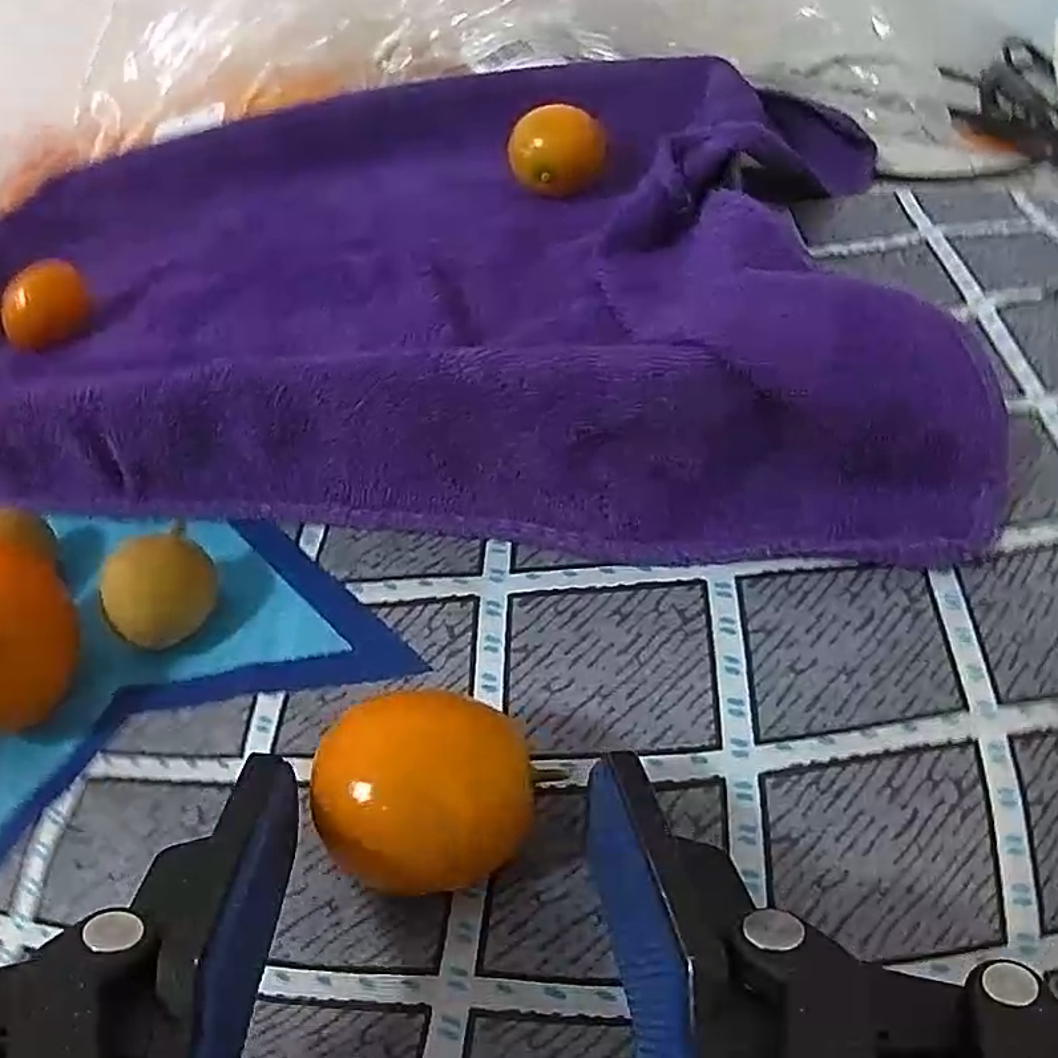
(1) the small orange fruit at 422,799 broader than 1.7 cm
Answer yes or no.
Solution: Yes
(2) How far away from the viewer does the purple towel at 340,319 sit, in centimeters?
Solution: About 22.9 cm
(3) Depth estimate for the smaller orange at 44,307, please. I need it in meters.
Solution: About 0.262 m
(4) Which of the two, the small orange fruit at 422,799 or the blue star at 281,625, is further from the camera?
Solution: The blue star
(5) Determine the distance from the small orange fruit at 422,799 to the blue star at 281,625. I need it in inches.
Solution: About 2.8 in
